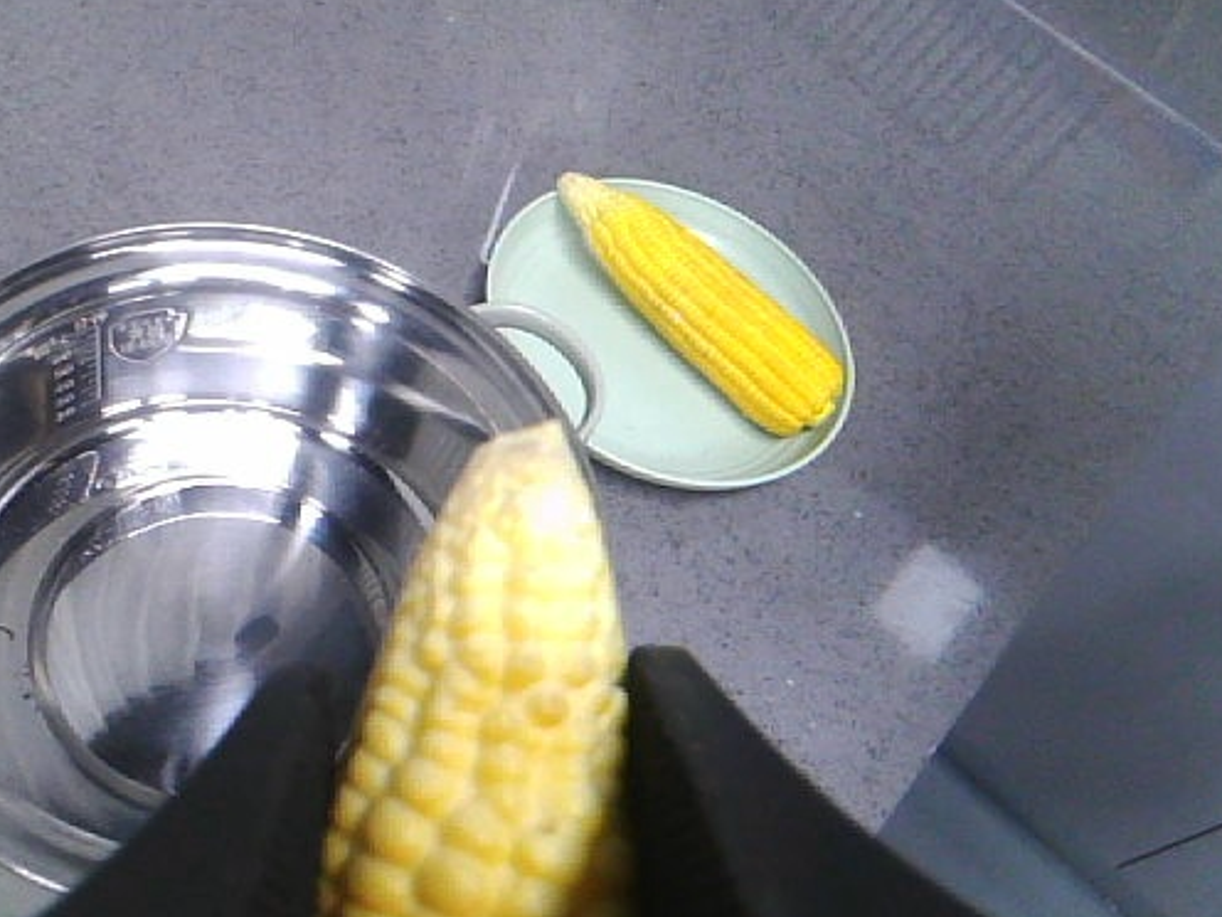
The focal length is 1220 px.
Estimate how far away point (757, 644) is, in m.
0.555
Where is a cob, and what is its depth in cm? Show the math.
Pixel: (708, 309)
Endpoints: (565, 174), (826, 418)
Size in pixels = √((826 - 565)² + (418 - 174)²) = 357 px
True size ≈ 18.4 cm
Distance from the camera = focal length · true size / size in pixels = 1220 · 18.4 / 357 = 62.9 cm
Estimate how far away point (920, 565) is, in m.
0.605
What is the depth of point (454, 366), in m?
0.446
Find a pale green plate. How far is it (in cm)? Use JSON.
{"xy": [668, 432], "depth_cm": 60.5}
